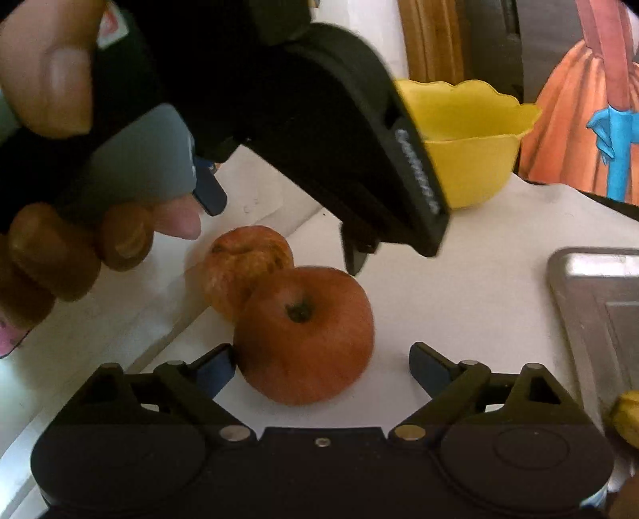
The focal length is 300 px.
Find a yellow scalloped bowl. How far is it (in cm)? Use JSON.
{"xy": [471, 127], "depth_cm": 30.4}
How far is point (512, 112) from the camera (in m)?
0.239
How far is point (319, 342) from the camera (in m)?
0.121
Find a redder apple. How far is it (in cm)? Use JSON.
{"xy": [304, 330], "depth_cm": 12.4}
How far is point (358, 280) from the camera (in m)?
0.219
